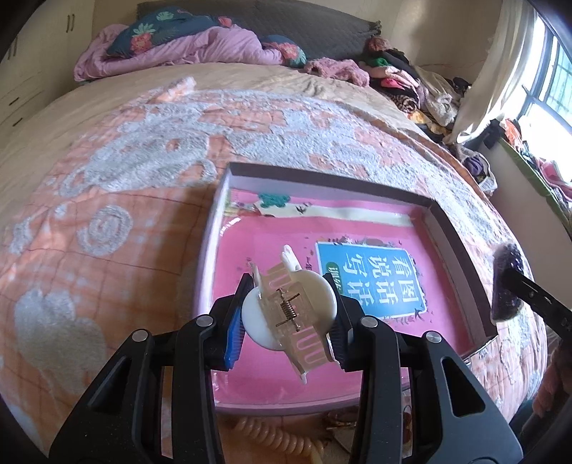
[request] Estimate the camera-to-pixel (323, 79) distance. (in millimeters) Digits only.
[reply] 979
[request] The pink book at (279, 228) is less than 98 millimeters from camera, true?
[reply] No
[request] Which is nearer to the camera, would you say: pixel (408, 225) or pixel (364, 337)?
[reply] pixel (364, 337)
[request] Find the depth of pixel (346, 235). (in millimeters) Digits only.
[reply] 236
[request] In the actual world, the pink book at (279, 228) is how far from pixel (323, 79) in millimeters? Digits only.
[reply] 1115
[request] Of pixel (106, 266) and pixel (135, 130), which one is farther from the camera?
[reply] pixel (135, 130)
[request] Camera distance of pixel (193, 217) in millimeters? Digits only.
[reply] 209
